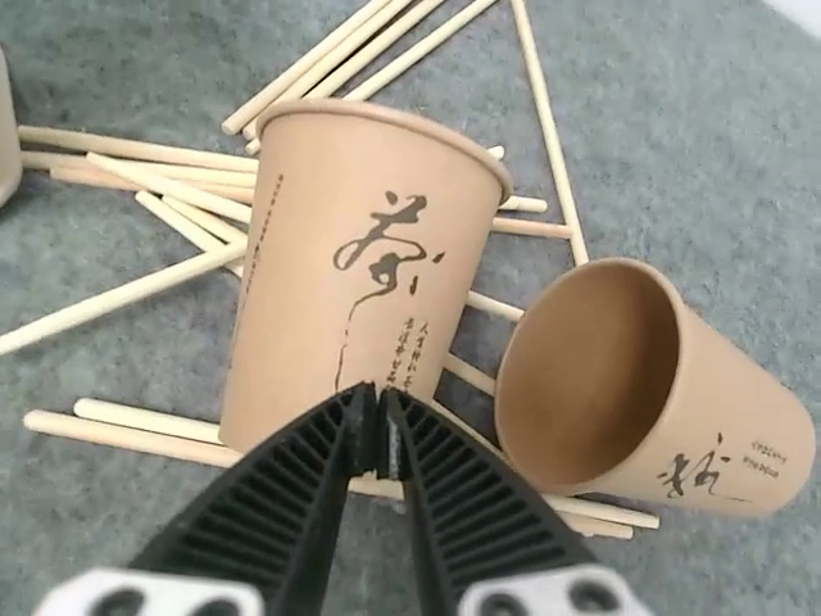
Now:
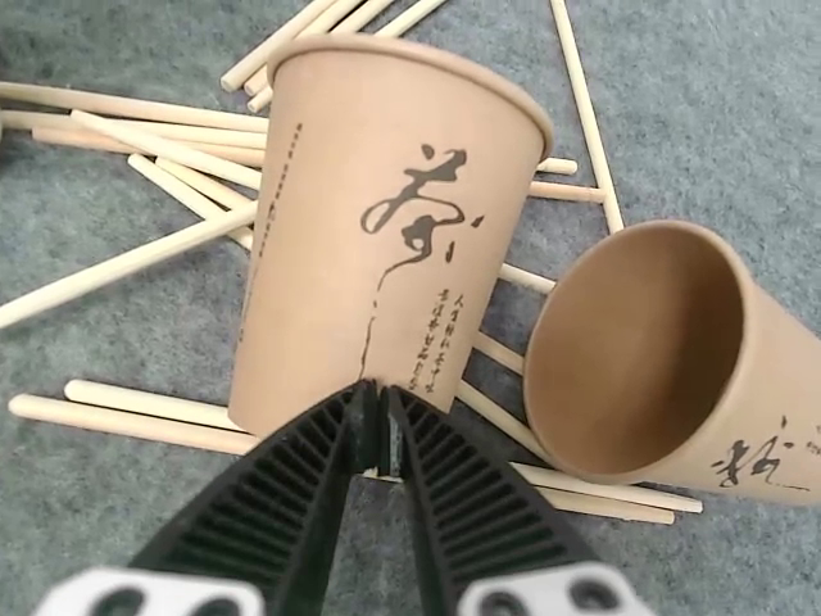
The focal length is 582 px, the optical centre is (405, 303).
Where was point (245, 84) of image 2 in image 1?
[244, 129]
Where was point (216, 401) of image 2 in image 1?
[211, 418]
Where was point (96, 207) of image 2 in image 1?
[106, 239]
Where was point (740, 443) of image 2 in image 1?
[681, 456]
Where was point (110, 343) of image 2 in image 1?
[116, 364]
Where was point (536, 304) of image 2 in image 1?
[507, 331]
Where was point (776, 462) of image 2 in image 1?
[716, 475]
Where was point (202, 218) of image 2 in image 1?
[202, 251]
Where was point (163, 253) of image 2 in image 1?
[166, 282]
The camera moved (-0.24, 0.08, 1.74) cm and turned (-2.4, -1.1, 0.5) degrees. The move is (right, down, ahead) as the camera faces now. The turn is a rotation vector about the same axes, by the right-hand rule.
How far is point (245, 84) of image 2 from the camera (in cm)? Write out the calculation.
Match in image 1: (244, 129)
Lens distortion: small
With the camera's turn undone = (244, 129) rotated by (2.4, 1.1, -0.5) degrees = (252, 104)
Disparity in y = 104 - 84 = 20 px
Pixels from centre = 104 - 303 = -199 px
Depth = (focal length * move down - pixels from centre * move ahead) / disparity = (582 * 0.08 - (-199) * 1.74) / 20 = (46.56 - (-346.26)) / 20 = 392.82 / 20 = 19.6 cm
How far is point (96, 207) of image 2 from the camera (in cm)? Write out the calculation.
Match in image 1: (106, 239)
Lens distortion: small
With the camera's turn undone = (106, 239) rotated by (2.4, 1.1, -0.5) degrees = (118, 217)
Disparity in x = 118 - 96 = 22 px
Pixels from centre = 118 - 405 = -287 px
Depth = (focal length * move right - pixels from centre * move ahead) / disparity = (582 * (-0.24) - (-287) * 1.74) / 22 = (-139.68 - (-499.38)) / 22 = 359.7 / 22 = 16.3 cm
